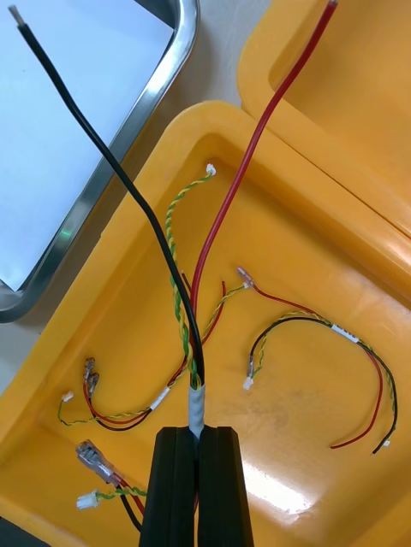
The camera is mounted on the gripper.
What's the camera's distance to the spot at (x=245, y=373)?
Somewhere near 27.0 centimetres.
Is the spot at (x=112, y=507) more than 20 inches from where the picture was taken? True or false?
false
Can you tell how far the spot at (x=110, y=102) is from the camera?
Looks like 22.5 centimetres.
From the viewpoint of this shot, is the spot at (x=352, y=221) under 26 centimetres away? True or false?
true
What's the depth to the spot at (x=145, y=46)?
It's roughly 21.3 centimetres from the lens.
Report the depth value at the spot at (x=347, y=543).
Estimated at 30.7 centimetres.
